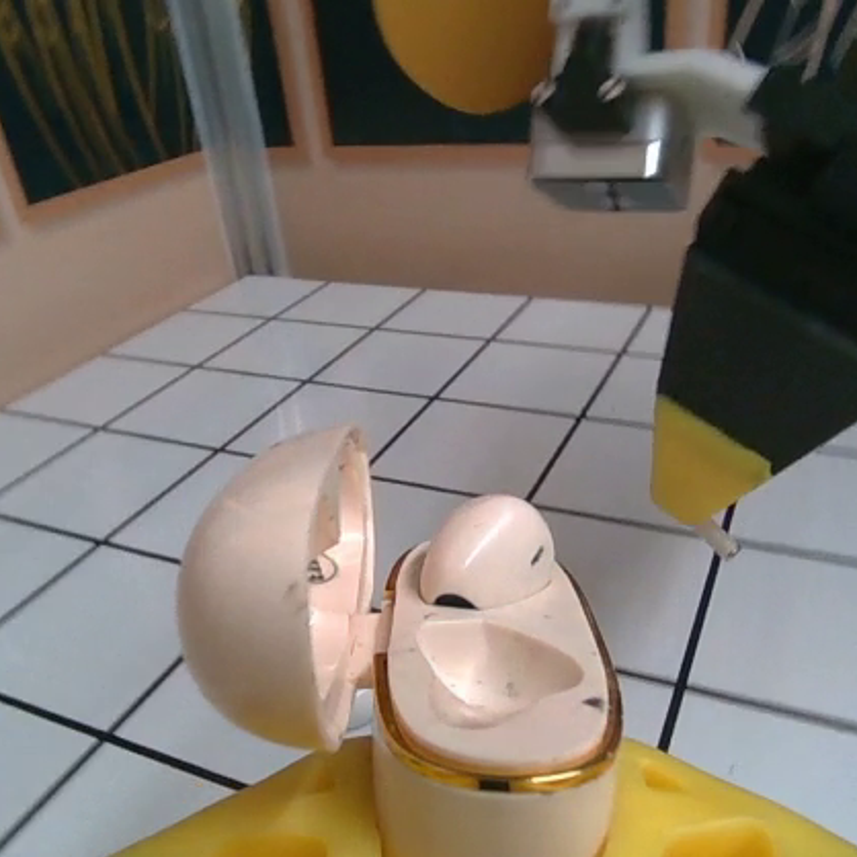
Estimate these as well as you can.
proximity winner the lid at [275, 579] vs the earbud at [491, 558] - The lid.
